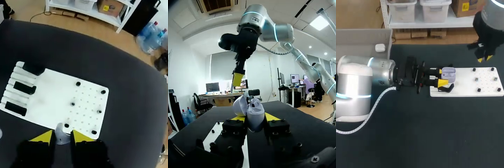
Camera-to-point at (25, 106) range? Answer: 25.9 centimeters
What distance separates the point at (16, 76) from the camera? Answer: 27.5 centimeters
How far apart are the point at (25, 106) and the point at (34, 129) in real space, point to point? Answer: 6.7 centimeters
Straight-line distance, the point at (16, 76) to the point at (114, 146)? Answer: 36.7 centimeters
nearer the camera? the point at (114, 146) or the point at (67, 14) Answer: The point at (114, 146)
